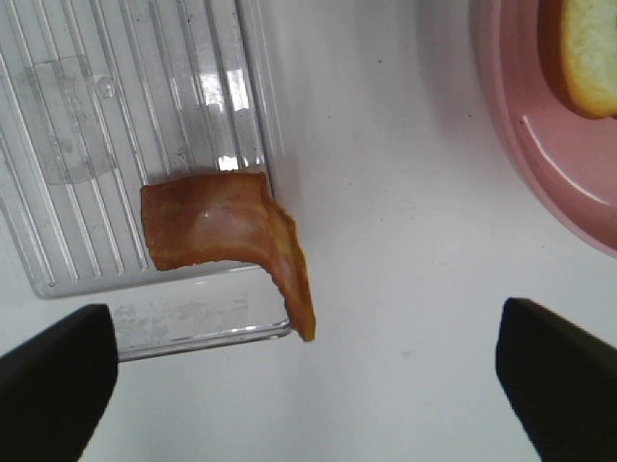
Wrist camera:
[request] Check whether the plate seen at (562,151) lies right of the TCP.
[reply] yep
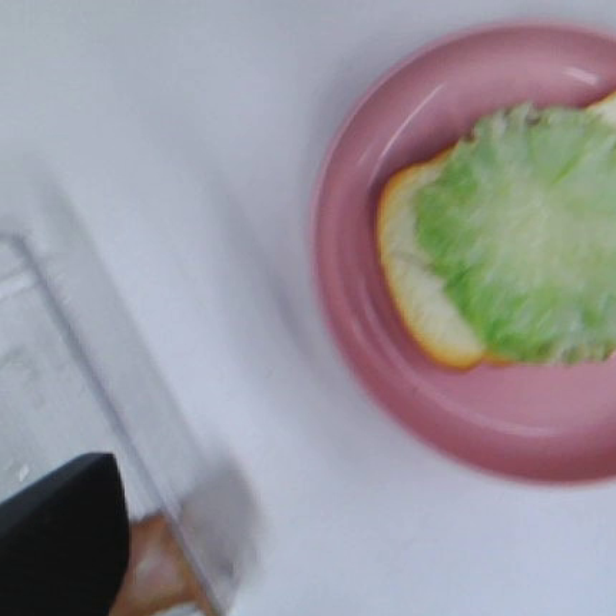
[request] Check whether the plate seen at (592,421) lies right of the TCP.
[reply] yep
